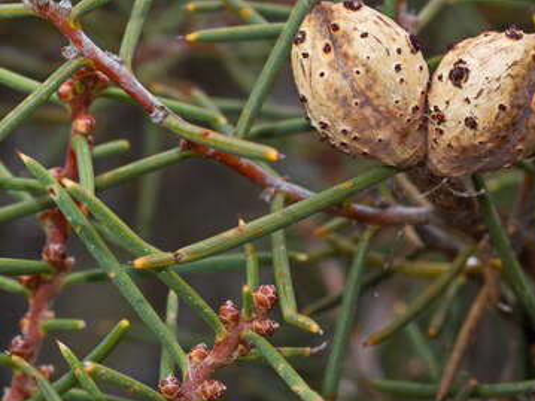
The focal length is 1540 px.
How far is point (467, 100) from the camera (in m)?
0.22
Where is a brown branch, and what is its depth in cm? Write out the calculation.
Pixel: (303, 193)
Opposite edges: (184, 145), (425, 222)
Span in the image = √((425 − 184)² + (222 − 145)²) = 253 px
Real span ≈ 4.4 cm
Distance = focal length × real span ÷ span in the image = 1540 × 4.4 ÷ 253 = 26.8 cm
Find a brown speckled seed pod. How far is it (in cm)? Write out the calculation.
Pixel: (362, 82)
Opposite edges: (318, 3), (409, 164)
Span in the image = √((409 − 318)² + (164 − 3)²) = 185 px
Real span ≈ 2.7 cm
Distance = focal length × real span ÷ span in the image = 1540 × 2.7 ÷ 185 = 22.5 cm
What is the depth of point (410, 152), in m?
0.23
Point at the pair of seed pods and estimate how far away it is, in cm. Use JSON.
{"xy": [422, 105], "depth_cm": 22.8}
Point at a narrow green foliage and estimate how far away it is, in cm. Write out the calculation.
Pixel: (268, 221)
Opposite edges: (134, 266), (394, 170)
Span in the image = √((394 − 134)² + (266 − 170)²) = 277 px
Real span ≈ 4.2 cm
Distance = focal length × real span ÷ span in the image = 1540 × 4.2 ÷ 277 = 23.4 cm
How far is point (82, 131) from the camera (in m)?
0.25
